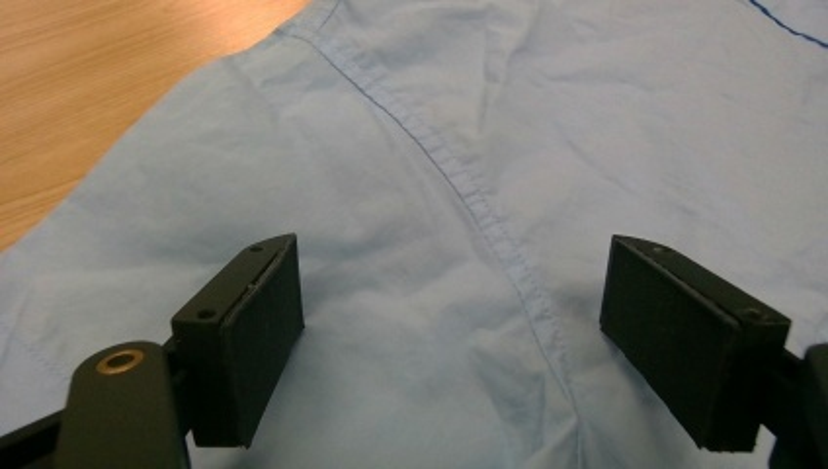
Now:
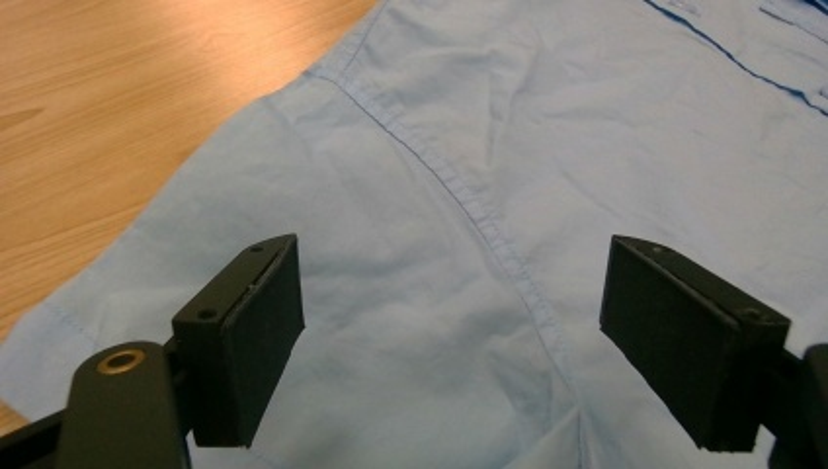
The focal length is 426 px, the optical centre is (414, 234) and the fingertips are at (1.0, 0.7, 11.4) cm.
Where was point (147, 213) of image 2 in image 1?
[84, 186]
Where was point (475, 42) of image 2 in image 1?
out of view
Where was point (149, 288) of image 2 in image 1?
[82, 270]
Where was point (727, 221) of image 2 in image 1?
[761, 198]
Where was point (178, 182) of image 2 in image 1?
[121, 151]
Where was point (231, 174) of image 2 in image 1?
[182, 142]
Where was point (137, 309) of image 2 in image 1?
[65, 295]
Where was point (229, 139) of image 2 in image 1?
[182, 103]
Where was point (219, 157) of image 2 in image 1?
[170, 122]
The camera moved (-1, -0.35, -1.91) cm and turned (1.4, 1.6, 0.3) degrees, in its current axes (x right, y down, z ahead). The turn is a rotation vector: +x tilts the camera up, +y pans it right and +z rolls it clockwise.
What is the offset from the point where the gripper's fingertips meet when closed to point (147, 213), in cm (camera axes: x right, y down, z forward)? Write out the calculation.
In image 1: (84, 186)
Lens distortion: small
Corrected for the turn = (84, 186) rotated by (-1.4, -1.6, -0.3) degrees = (65, 197)
Disparity in x = 65 - 147 = -82 px
Pixels from centre = 65 - 414 = -349 px
Depth = (focal length · move right - pixels from centre · move ahead) / disparity = (426 · (-1) - (-349) · (-1.91)) / (-82) = (-426 - 666.59) / (-82) = -1092.59 / (-82) = 13.3 cm
Right of the camera = (x - centre x) · depth / focal length = (147 - 414) · 13.3 / 426 = -8.3 cm
Down from the camera = (y - centre y) · depth / focal length = (213 - 234) · 13.3 / 426 = -0.7 cm
From the fingertips = (right, down, depth) - fingertips = (-8.3, -0.7, 13.3) - (1.0, 0.7, 11.4) = (-9.3, -1.4, 1.9) cm
Between the fingers? no
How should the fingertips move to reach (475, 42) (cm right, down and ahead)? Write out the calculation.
In image 1: out of view, so can't triangulate
Depth ≈ 18.1 cm
Right of the camera = (x - centre x) · depth / focal length = (475 - 414) · 18.1 / 426 = 2.6 cm
Down from the camera = (y - centre y) · depth / focal length = (42 - 234) · 18.1 / 426 = -8.2 cm
From the fingertips = (right, down, depth) - fingertips = (2.6, -8.2, 18.1) - (1.0, 0.7, 11.4) = (1.6, -8.9, 6.7) cm
Between the fingers? no
